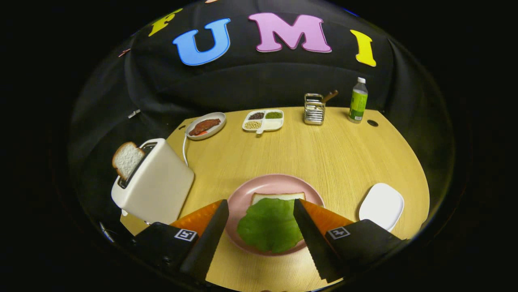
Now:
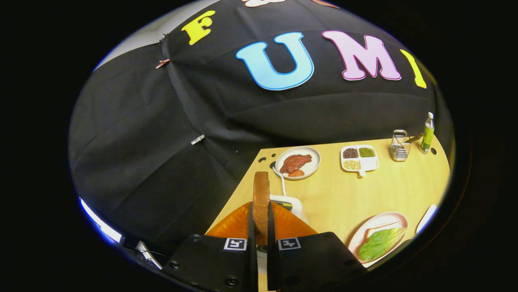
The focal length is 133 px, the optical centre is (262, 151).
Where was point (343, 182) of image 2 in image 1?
[240, 140]
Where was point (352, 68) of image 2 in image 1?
[268, 42]
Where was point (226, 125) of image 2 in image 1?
[158, 100]
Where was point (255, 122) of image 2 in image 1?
[178, 95]
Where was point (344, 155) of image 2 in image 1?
[250, 118]
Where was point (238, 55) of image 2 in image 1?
[174, 41]
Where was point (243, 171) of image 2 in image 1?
hidden
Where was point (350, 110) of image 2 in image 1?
[262, 78]
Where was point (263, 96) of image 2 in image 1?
[186, 72]
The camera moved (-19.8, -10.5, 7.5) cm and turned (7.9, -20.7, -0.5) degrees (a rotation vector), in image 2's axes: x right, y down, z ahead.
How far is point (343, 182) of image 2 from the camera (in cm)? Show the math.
Match in image 1: (240, 140)
Lens distortion: too large to triangulate
Depth by eye ≈ 39.9 cm
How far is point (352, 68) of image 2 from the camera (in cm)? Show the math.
Match in image 1: (268, 42)
Lens distortion: too large to triangulate
Depth by eye ≈ 35.0 cm
